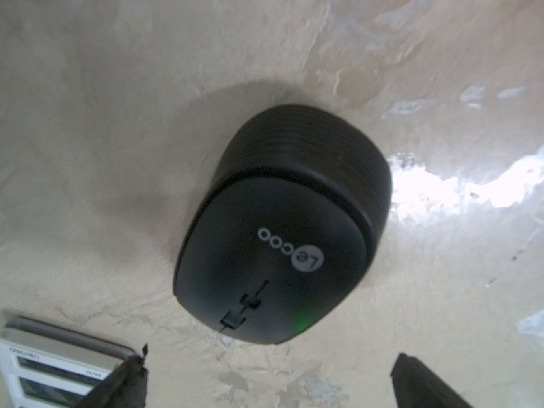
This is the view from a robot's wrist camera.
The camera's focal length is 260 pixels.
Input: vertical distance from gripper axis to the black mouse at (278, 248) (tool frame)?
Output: Up: 4.7 cm.
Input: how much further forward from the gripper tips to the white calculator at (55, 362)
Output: 3.4 cm.
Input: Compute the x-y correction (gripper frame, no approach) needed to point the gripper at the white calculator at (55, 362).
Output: Left: 12.1 cm; down: 4.3 cm.
